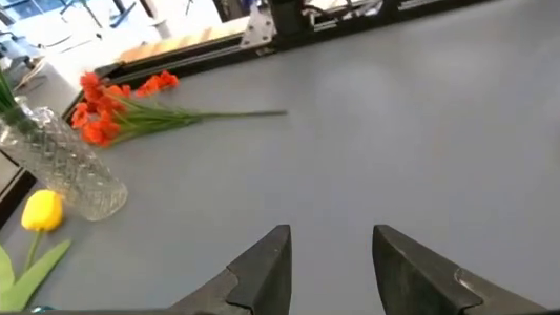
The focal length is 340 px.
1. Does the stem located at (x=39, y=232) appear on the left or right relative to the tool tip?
Left.
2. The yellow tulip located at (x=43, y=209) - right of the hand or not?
No.
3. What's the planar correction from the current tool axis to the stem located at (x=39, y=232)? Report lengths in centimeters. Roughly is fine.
29 cm to the left and 12 cm down.
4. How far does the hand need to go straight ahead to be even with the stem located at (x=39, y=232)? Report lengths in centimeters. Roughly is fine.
Approx. 23 cm.
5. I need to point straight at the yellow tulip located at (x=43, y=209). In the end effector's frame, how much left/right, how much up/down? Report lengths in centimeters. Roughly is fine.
29 cm to the left and 9 cm down.
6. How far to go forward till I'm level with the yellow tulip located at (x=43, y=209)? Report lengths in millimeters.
Approx. 231 mm.
